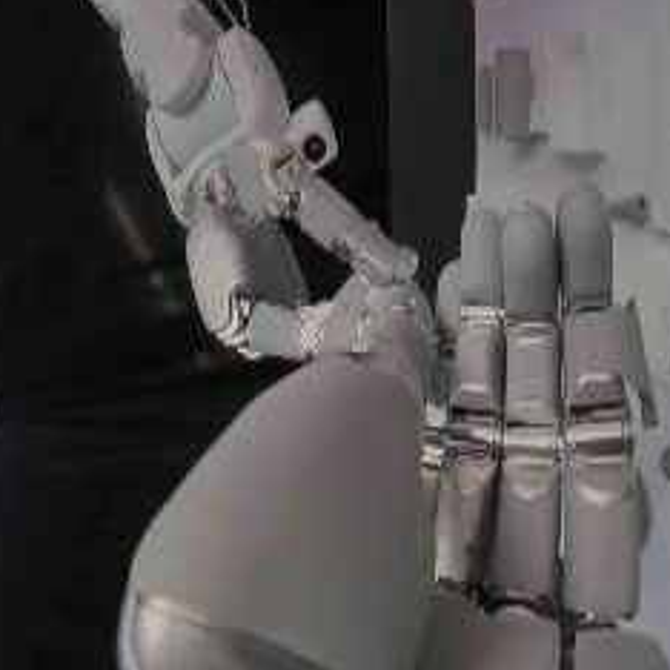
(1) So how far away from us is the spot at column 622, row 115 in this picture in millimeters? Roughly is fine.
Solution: It's about 179 millimetres away.
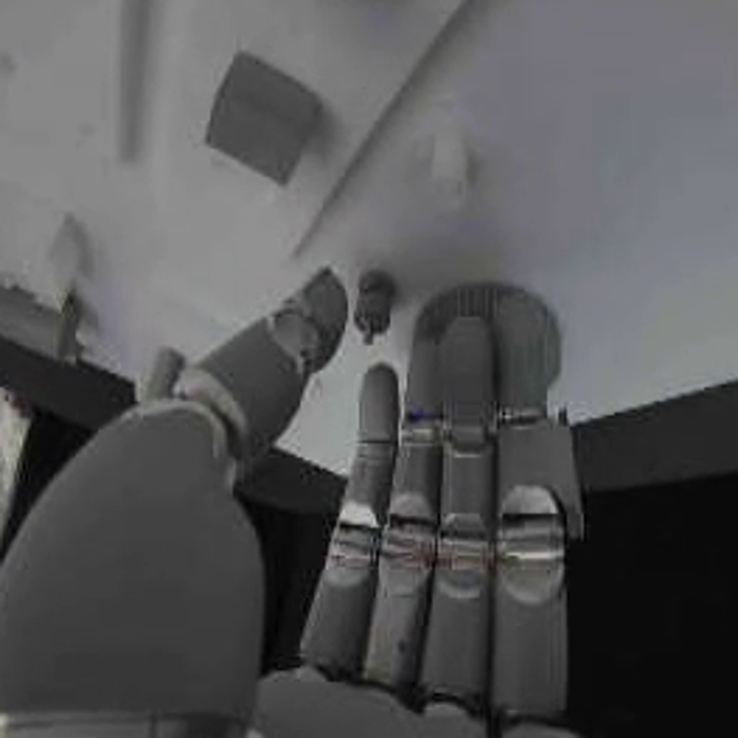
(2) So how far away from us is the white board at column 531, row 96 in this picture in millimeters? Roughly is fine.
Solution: It's about 86 millimetres away.
